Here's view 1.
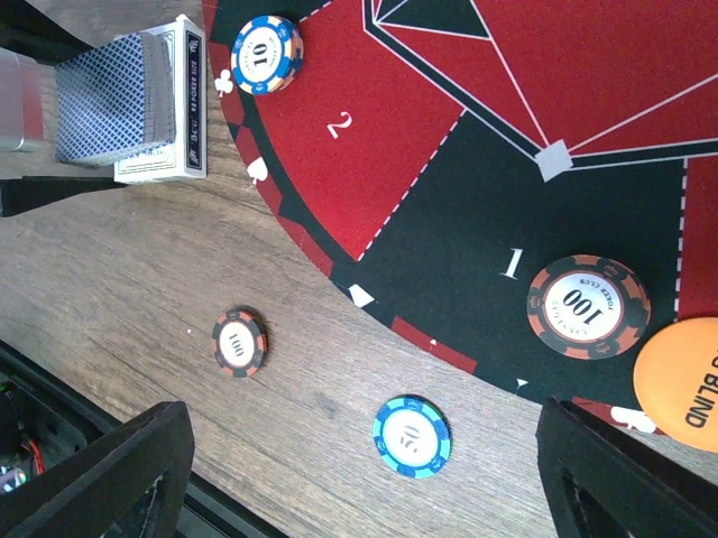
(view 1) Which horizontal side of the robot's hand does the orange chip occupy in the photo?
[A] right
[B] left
[A]

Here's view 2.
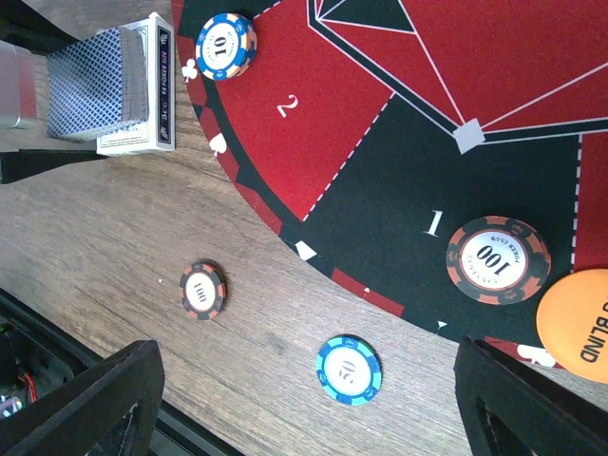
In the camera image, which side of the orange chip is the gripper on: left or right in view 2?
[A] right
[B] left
[B]

